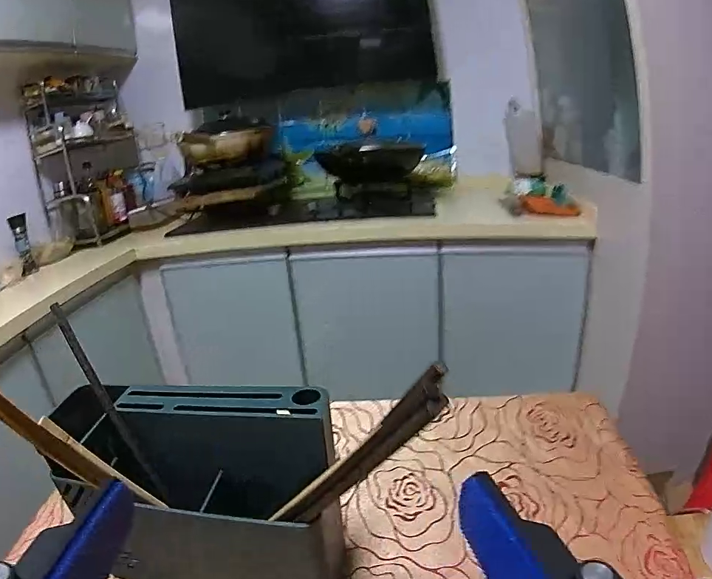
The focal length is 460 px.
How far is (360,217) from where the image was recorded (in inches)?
45.69

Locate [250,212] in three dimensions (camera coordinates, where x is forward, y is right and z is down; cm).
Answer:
(132.8, -30.8, -23.5)

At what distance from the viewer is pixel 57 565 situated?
2.55 inches

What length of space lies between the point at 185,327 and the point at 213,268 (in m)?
0.21

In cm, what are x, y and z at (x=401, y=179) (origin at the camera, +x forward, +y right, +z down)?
(130.3, 13.6, -32.2)

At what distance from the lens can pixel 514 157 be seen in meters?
1.43

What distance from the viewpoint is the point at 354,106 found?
1.49m

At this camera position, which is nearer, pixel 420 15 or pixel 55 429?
pixel 55 429

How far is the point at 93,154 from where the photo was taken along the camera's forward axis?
135.1cm

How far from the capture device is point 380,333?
1.15 m

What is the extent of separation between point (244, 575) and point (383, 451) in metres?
0.18

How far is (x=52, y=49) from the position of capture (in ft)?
3.34

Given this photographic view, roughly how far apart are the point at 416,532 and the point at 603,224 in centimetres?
86.6

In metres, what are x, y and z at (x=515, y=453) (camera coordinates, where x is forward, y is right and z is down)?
(0.446, 0.176, 0.168)

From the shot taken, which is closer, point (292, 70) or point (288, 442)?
point (288, 442)

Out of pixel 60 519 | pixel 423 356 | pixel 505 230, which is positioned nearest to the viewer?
pixel 60 519

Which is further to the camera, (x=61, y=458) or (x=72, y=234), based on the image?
(x=72, y=234)

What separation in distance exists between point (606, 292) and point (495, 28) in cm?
98.0

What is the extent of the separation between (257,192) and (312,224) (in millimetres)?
194

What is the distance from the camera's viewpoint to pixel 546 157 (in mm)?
1371

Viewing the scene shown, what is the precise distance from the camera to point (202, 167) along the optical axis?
51.06 inches

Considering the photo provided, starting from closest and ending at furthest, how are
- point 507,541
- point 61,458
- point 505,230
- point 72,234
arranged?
1. point 507,541
2. point 61,458
3. point 505,230
4. point 72,234

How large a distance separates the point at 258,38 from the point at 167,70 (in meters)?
0.42
